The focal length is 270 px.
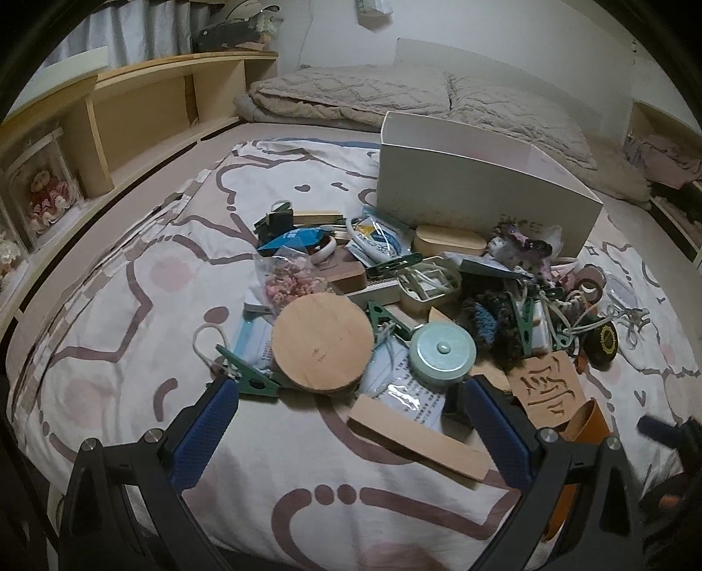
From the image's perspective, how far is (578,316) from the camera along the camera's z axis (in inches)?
7.62

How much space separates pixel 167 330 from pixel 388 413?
0.184 meters

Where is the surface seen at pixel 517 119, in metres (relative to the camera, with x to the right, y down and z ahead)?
(0.611, -0.658, 0.666)

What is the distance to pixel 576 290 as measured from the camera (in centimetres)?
18.7

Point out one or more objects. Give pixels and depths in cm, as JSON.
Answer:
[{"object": "round wooden disc", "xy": [323, 341], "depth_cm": 16.8}, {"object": "green clip", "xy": [250, 374], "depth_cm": 16.0}, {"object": "pale green tape measure", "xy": [442, 353], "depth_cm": 17.6}, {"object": "carved wooden tile", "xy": [549, 385], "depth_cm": 15.8}, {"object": "open white box", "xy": [483, 193], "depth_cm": 25.1}, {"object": "patterned blanket", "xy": [132, 333], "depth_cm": 17.9}]

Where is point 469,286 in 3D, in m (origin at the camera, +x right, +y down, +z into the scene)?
(0.102, -0.012, 0.211)

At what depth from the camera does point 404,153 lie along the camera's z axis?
0.238 m

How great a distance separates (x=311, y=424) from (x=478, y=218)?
0.894ft

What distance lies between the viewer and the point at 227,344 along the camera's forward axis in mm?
188

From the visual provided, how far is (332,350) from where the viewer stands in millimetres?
166

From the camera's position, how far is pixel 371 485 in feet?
0.426

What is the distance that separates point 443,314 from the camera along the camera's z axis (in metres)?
0.218

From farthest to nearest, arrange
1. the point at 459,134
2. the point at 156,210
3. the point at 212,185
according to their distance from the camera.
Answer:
the point at 459,134
the point at 212,185
the point at 156,210

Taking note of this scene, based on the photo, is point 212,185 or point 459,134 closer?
point 212,185

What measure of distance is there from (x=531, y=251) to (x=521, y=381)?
4.47 inches

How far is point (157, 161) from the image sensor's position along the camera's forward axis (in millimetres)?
489

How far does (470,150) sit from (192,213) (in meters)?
0.494

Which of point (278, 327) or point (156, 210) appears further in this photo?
point (156, 210)
